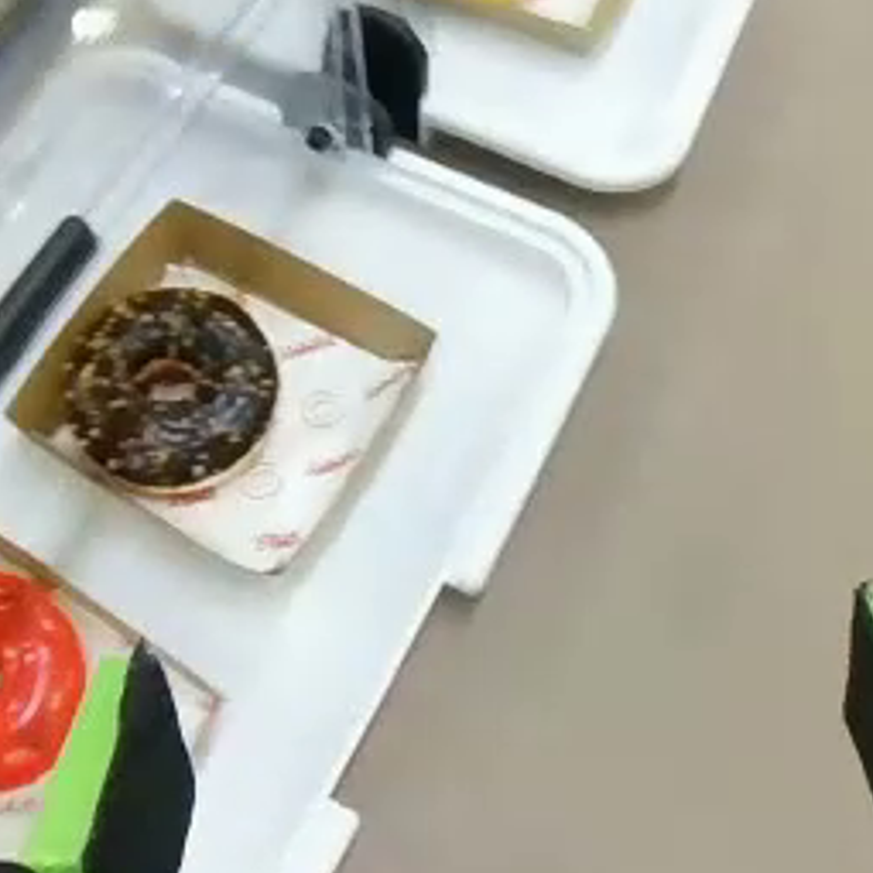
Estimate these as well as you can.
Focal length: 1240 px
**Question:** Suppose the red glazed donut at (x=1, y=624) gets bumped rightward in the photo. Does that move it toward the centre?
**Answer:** Yes

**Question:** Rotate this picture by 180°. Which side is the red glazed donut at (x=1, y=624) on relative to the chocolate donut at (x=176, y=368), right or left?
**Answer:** Right

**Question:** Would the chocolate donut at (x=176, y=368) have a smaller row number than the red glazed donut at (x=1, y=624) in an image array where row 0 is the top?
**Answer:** Yes

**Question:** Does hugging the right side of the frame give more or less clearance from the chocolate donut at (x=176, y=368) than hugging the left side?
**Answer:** More

